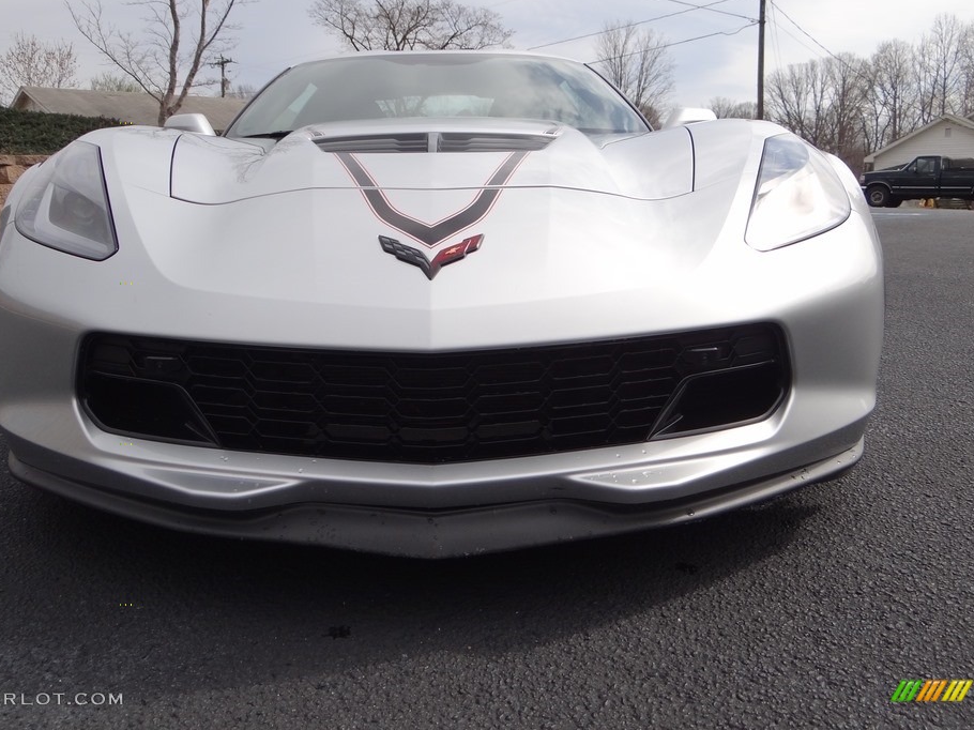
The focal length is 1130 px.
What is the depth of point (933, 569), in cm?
245.8
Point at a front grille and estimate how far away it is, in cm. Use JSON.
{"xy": [435, 396], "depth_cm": 229.9}
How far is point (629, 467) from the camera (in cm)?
232.4
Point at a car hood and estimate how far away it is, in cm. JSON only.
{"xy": [425, 210], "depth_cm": 252.6}
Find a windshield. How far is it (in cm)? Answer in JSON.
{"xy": [437, 91], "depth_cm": 416.1}
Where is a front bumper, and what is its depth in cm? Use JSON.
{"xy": [500, 319], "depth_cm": 226.5}
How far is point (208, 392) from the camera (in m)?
2.373
